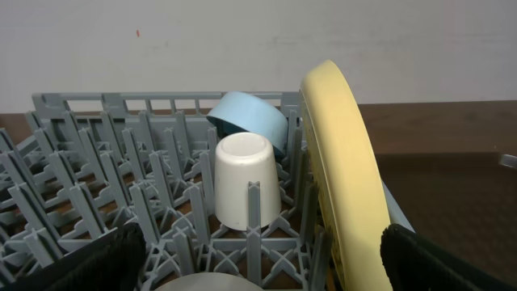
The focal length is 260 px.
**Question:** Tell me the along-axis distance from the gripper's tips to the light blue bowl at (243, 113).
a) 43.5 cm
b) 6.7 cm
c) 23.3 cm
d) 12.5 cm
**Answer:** c

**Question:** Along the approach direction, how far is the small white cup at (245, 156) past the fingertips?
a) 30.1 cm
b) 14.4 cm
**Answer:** b

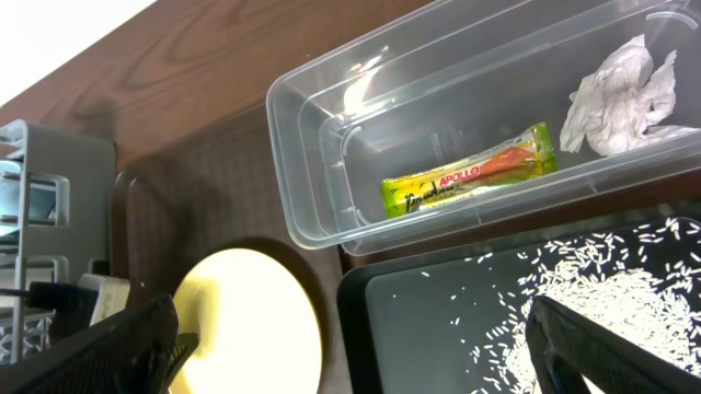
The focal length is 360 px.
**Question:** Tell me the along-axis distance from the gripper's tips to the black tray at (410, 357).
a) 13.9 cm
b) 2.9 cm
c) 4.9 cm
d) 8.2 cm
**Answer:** a

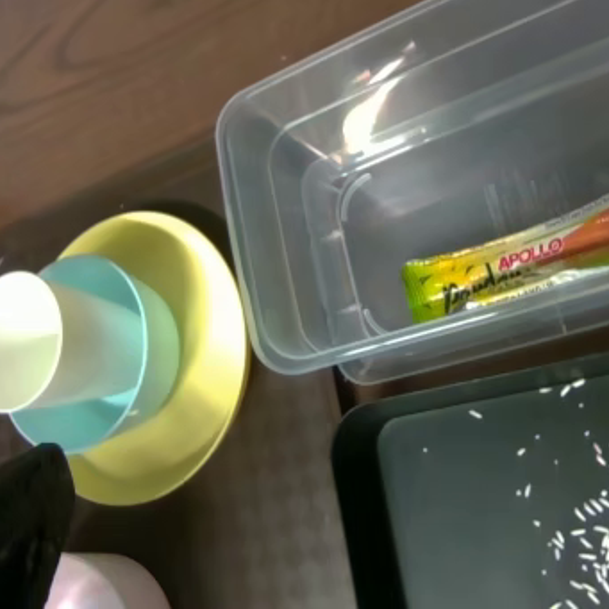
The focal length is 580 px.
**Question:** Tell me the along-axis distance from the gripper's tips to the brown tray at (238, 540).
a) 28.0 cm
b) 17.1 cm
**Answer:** b

